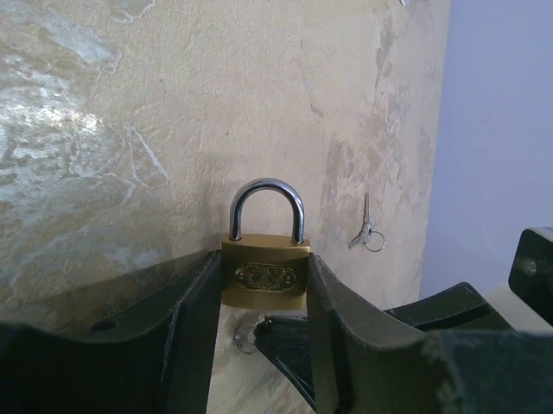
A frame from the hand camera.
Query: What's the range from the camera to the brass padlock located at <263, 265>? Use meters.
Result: 0.14
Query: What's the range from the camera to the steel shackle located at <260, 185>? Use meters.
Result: 0.14
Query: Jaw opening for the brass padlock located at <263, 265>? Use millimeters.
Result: 37
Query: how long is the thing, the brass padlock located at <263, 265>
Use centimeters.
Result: 6
